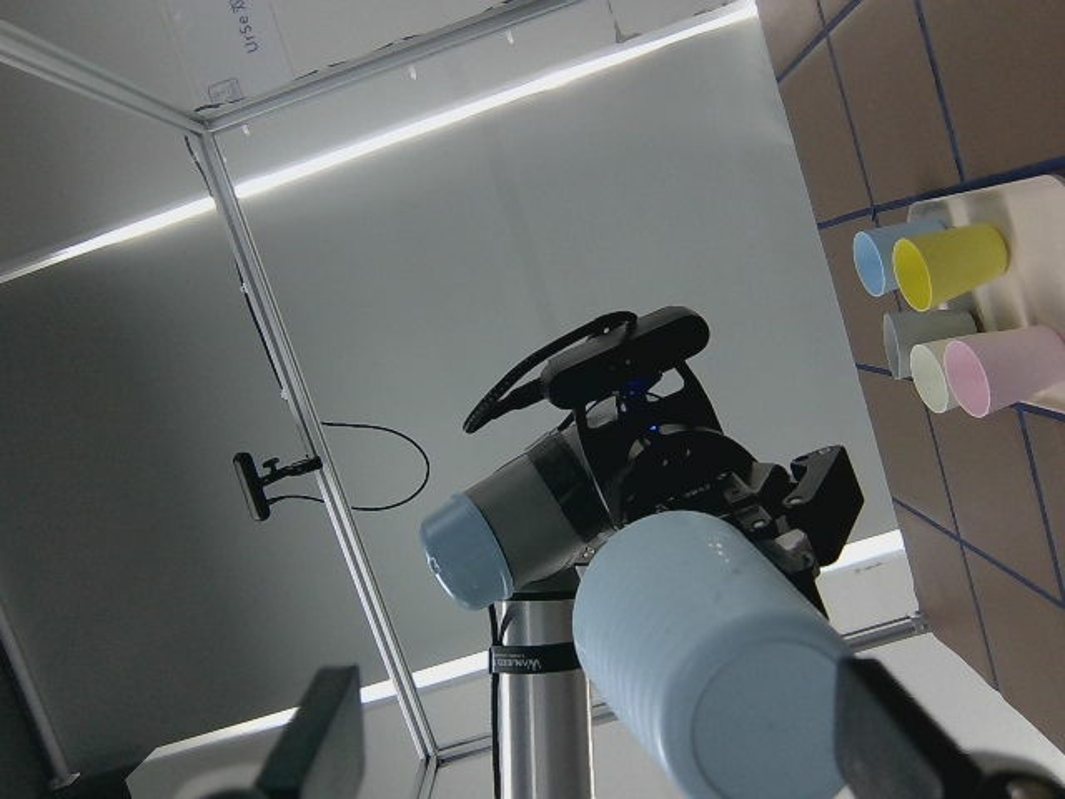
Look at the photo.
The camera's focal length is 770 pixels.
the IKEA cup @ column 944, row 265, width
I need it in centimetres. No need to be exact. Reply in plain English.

A gripper closing on the IKEA cup @ column 944, row 265 needs an opening of about 6 cm.

